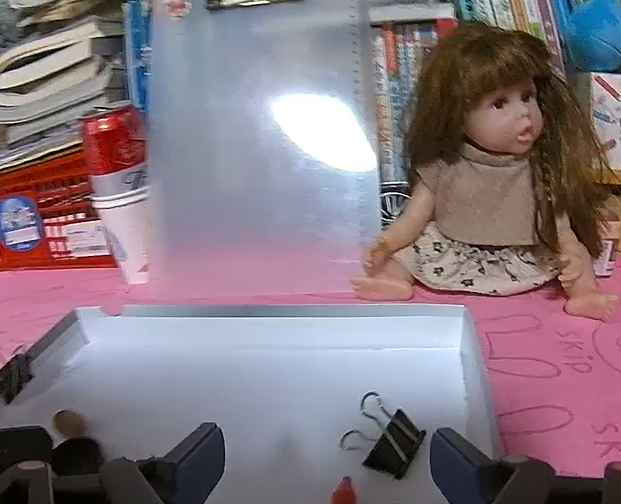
measured depth of the spot at (83, 52) (mm): 465
less depth (the spot at (612, 179) vs the spot at (422, 461)): spot at (422, 461)
distance camera to the spot at (312, 314) (mm): 332
the spot at (352, 452) depth (from camera) (mm): 237
